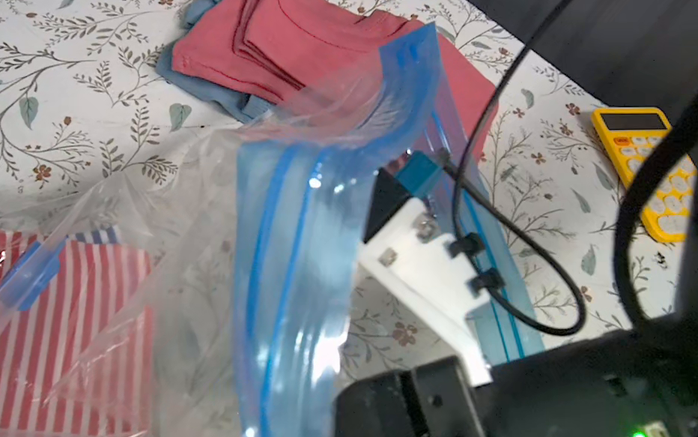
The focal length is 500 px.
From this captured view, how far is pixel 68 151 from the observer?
36.3 cm

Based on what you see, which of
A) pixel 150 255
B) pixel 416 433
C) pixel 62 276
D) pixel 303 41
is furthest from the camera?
pixel 303 41

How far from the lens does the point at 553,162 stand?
1.701ft

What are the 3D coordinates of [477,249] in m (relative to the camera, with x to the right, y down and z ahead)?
(0.046, 0.011, 0.199)

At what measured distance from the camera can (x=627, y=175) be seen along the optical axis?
52.2 centimetres

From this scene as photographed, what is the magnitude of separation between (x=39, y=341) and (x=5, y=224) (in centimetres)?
10.3

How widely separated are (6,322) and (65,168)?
13.1 cm

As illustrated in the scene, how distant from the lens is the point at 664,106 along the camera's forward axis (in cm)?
59.8

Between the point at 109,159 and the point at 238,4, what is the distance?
17.8cm

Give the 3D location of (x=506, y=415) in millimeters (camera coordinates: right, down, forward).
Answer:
(45, 54, 157)

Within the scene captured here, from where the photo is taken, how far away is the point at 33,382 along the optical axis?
253mm

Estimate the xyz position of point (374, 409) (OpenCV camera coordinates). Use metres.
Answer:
(0.007, 0.054, 0.154)

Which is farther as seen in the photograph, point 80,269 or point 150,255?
point 150,255

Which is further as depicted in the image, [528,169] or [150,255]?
[528,169]

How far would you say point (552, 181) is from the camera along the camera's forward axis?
1.654 feet

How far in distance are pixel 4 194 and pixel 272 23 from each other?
10.00 inches

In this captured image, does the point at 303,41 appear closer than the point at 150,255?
No

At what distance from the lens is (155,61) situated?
0.437 m

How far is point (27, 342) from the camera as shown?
0.858 ft

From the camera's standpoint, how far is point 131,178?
1.177ft

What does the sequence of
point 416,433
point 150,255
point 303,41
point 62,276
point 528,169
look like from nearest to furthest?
point 416,433 < point 62,276 < point 150,255 < point 303,41 < point 528,169

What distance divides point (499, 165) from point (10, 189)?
16.30 inches

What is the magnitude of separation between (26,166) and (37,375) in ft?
0.539
